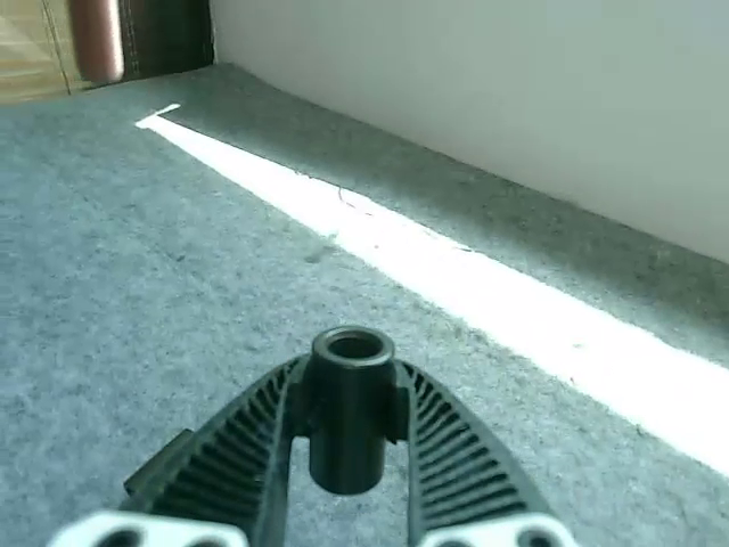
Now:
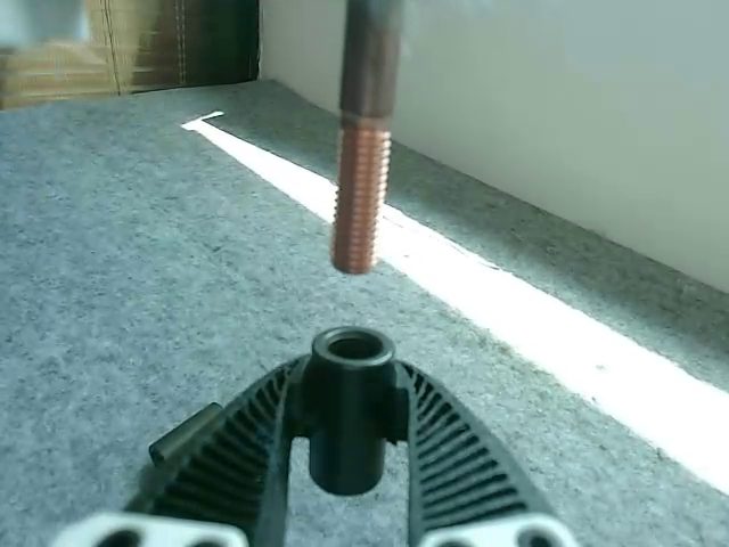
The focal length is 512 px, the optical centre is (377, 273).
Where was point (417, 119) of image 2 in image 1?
[380, 95]
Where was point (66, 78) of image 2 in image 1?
[11, 83]
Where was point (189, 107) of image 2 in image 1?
[143, 102]
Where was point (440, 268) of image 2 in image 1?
[412, 256]
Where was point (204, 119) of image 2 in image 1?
[159, 114]
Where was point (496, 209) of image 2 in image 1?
[466, 185]
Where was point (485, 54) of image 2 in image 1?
[443, 23]
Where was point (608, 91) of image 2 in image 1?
[571, 56]
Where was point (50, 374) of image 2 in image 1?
[18, 414]
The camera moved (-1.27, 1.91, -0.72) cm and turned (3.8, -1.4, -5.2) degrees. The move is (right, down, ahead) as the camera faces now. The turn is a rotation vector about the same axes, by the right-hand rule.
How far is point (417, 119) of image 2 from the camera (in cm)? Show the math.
Match in image 1: (380, 95)
Lens distortion: small
Without the rotation = (380, 95) rotated by (-3.8, 1.4, 5.2) degrees = (407, 134)
Disparity in y = 134 - 119 = 15 px
Pixels from centre = 134 - 273 = -139 px
Depth = (focal length × move down - pixels from centre × move ahead) / disparity = (512 × 1.91 - (-139) × (-0.72)) / 15 = (977.92 - 100.08) / 15 = 877.84 / 15 = 58.5 cm
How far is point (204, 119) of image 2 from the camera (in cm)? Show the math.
Match in image 1: (159, 114)
Lens distortion: small
Without the rotation = (159, 114) rotated by (-3.8, 1.4, 5.2) degrees = (191, 134)
Disparity in y = 134 - 119 = 15 px
Pixels from centre = 134 - 273 = -139 px
Depth = (focal length × move down - pixels from centre × move ahead) / disparity = (512 × 1.91 - (-139) × (-0.72)) / 15 = (977.92 - 100.08) / 15 = 877.84 / 15 = 58.5 cm
